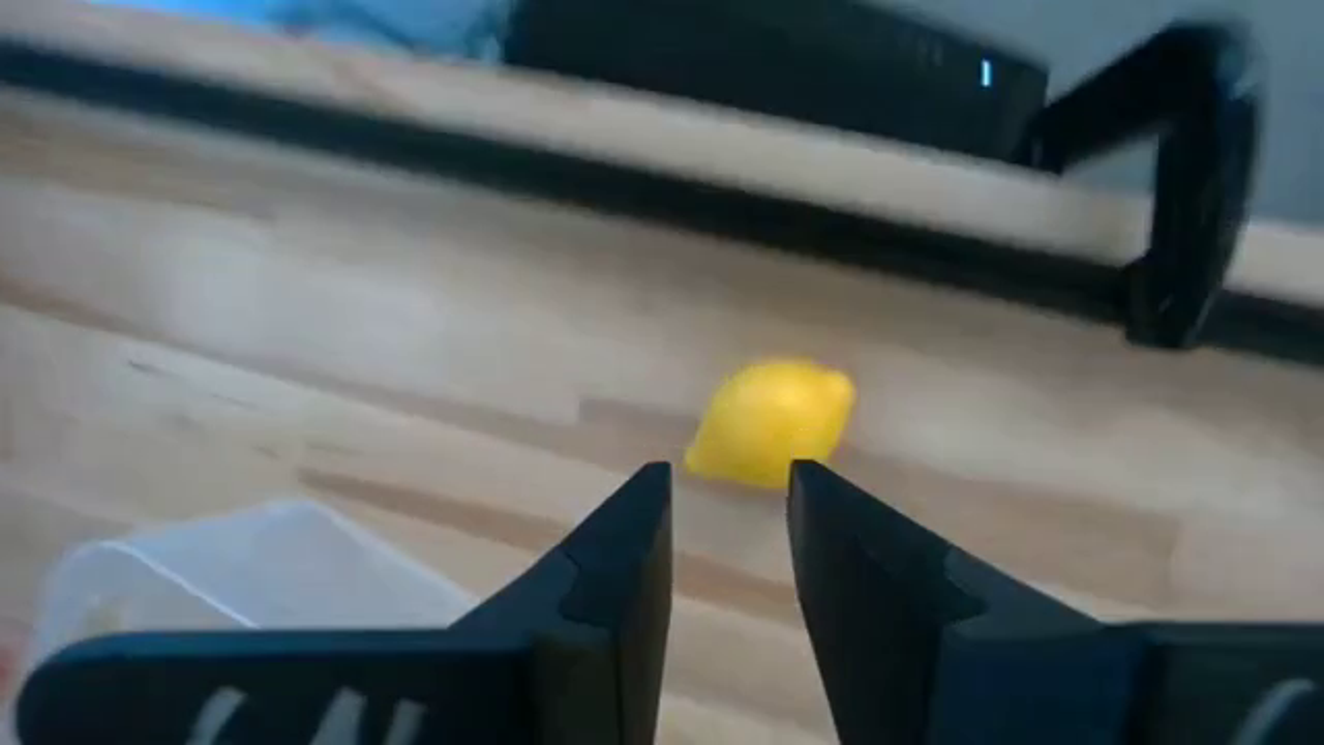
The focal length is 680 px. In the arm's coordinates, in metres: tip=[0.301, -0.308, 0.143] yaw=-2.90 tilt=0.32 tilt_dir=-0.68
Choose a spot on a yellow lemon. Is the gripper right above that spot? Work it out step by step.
Yellow lemon: pixel (778, 410)
Spot straight below the gripper: (776, 391)
Offset right in the image ≈ 0.001 m
Offset up in the image ≈ -0.006 m
Image right, in the arm's axes = (cos(yaw), sin(yaw)) = (cos(-2.90), sin(-2.90)) = (-0.971, -0.239)
Image up, in the arm's axes = (-sin(yaw), cos(yaw)) = (0.239, -0.971)
Move = offset right * image right + offset up * image up = 0.001 * (-0.971, -0.239) + (-0.006) * (0.239, -0.971) = (-0.002, 0.006) m
Goal = tip + move = (0.301, -0.308) + (-0.002, 0.006) = (0.299, -0.302) m
Length of the move = sqrt((-0.002)^2 + 0.006^2) = 0.006 m
Lined up (within 0.02 m)? 0.006 < 0.02, so yes
